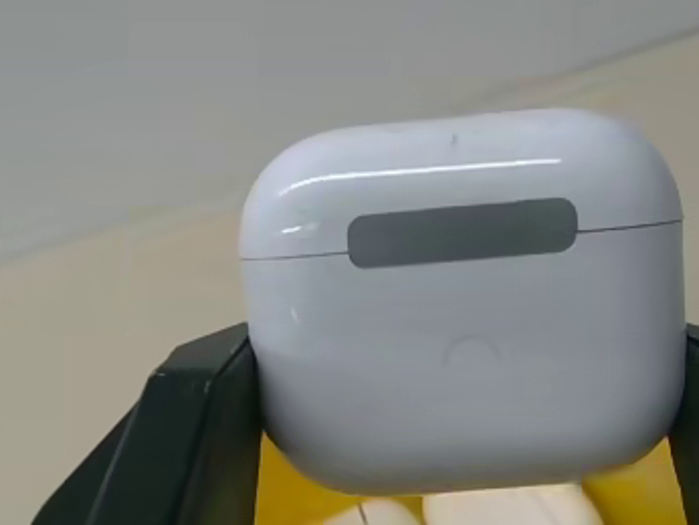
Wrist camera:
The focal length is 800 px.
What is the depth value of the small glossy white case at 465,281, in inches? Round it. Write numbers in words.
three inches
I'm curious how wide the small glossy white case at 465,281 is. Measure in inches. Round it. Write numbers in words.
two inches
